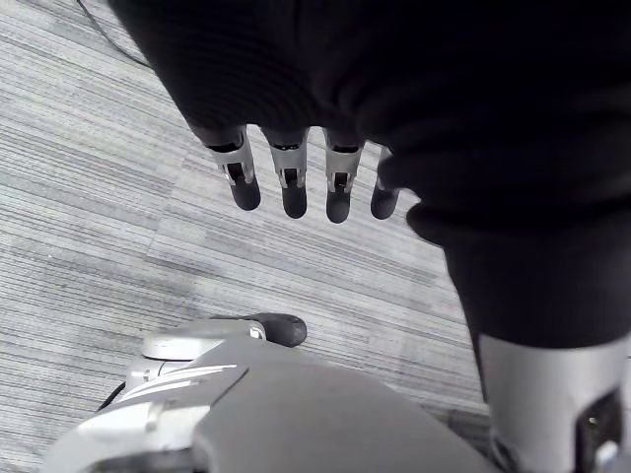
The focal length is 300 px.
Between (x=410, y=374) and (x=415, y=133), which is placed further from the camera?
(x=410, y=374)

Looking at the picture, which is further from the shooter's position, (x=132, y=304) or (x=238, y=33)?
(x=132, y=304)

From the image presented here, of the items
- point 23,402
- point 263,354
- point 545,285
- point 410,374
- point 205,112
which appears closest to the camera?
point 545,285

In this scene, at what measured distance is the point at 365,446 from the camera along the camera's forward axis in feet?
0.230

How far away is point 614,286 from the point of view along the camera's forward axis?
0.062 m

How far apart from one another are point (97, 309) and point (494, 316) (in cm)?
58.9

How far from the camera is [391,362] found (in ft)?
2.023

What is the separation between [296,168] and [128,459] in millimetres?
131

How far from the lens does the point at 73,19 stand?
541 millimetres

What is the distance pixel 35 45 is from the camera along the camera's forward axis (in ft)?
1.664

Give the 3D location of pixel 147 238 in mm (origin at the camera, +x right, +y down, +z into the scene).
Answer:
(-319, -20, 517)

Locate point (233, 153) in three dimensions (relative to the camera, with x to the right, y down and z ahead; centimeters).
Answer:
(-4.7, -4.7, 14.4)

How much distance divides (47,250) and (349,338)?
542 mm

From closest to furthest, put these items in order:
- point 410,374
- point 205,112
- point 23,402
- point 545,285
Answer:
point 545,285, point 205,112, point 23,402, point 410,374

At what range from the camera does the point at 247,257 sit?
0.563m

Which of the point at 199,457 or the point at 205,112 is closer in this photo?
the point at 199,457

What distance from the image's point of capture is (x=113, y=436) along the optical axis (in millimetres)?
86

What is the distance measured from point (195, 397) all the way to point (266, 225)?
1.663ft

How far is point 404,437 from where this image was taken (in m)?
0.074

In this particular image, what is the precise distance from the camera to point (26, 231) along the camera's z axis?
0.466 m

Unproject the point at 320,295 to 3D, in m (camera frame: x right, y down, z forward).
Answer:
(-0.016, 0.091, 0.595)

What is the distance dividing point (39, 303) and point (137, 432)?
1.799ft

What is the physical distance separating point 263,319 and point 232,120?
435 mm
